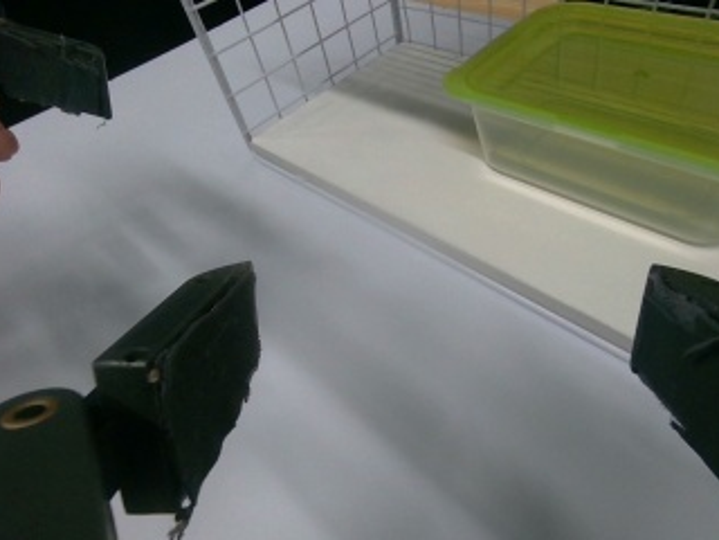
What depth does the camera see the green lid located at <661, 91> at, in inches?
10.1 inches
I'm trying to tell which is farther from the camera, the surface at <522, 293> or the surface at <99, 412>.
the surface at <522, 293>
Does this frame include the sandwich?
no
